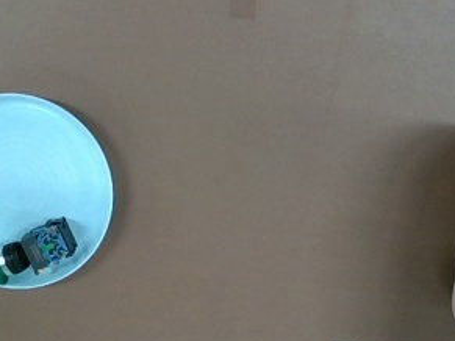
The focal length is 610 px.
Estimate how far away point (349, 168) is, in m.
0.563
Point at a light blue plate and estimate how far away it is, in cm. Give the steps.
Pixel: (11, 161)
Edge pixels: (14, 94), (14, 288)
Span in pixels = 288 - 94 = 194 px
Physical span ≈ 18.2 cm
Depth = focal length * physical span / span in pixels = 610 * 18.2 / 194 = 57.2 cm
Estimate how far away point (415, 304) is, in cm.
57.8
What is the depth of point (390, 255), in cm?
57.3
